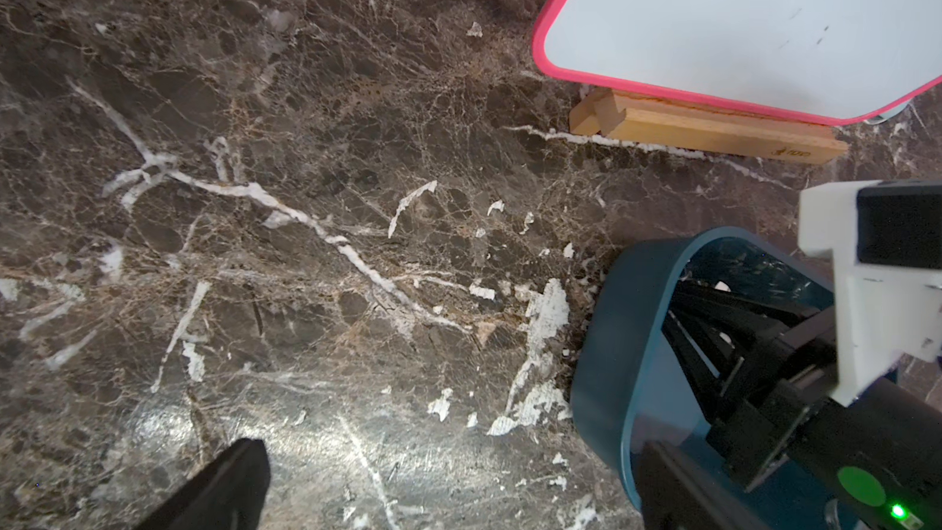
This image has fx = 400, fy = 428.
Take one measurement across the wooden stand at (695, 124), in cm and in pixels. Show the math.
True span ≈ 18.9 cm
Edge pixels: (572, 108), (846, 144)
Span in the image = sqrt((846 - 572)^2 + (144 - 108)^2) = 276 px
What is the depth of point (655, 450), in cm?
8.8
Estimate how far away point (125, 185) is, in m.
0.188
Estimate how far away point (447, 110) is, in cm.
23.8
